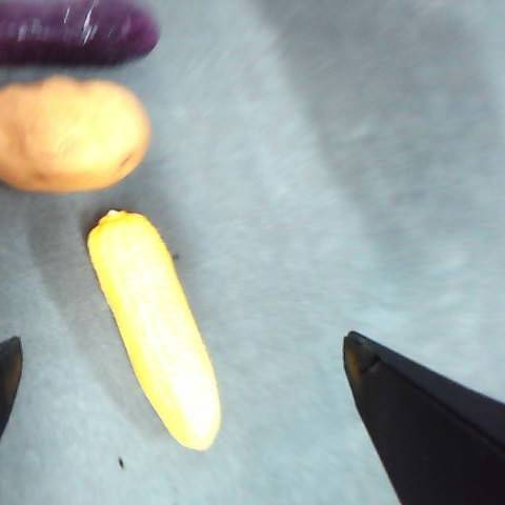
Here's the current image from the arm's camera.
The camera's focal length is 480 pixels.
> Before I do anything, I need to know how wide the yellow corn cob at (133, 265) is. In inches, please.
~1.6 in.
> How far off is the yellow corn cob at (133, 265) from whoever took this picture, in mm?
~253 mm.
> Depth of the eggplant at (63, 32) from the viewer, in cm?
~29.0 cm.
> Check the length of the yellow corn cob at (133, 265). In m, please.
~0.138 m.
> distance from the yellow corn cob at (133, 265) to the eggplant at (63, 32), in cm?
~15.2 cm.
